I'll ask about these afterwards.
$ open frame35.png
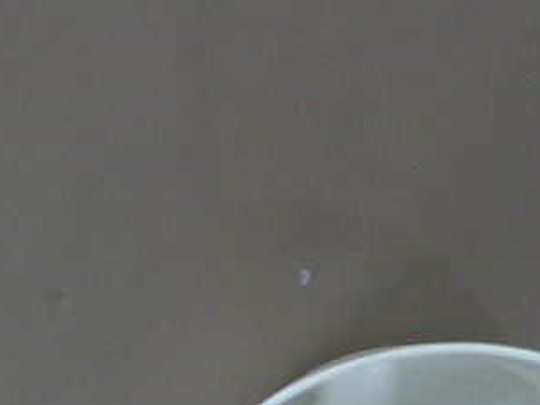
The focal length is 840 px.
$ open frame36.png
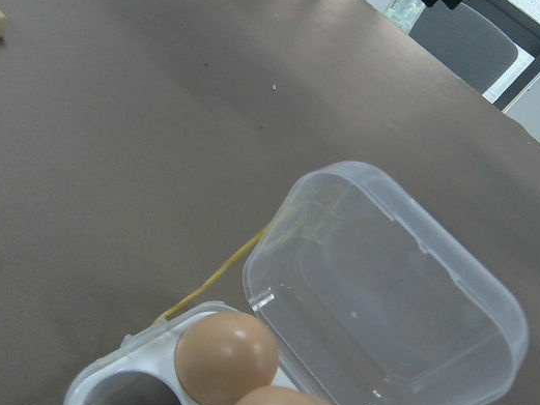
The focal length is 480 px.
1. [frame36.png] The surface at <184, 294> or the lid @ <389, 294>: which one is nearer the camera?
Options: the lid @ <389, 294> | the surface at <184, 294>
the lid @ <389, 294>
